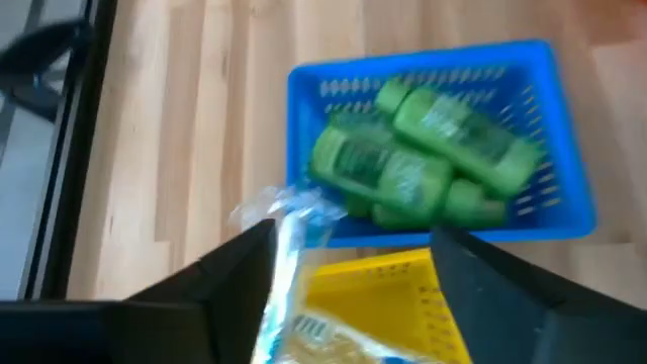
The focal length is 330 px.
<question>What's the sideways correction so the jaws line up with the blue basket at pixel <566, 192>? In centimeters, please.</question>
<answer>10.9 to the right</answer>
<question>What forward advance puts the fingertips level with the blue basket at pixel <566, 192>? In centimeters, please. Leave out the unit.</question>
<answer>5.4</answer>
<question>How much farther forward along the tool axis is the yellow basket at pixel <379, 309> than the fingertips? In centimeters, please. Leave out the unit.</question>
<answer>6.6</answer>
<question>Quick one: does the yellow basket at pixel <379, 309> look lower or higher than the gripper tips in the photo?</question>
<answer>lower</answer>
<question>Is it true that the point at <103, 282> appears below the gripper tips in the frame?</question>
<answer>yes</answer>
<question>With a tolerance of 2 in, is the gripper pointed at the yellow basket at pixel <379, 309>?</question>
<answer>no</answer>
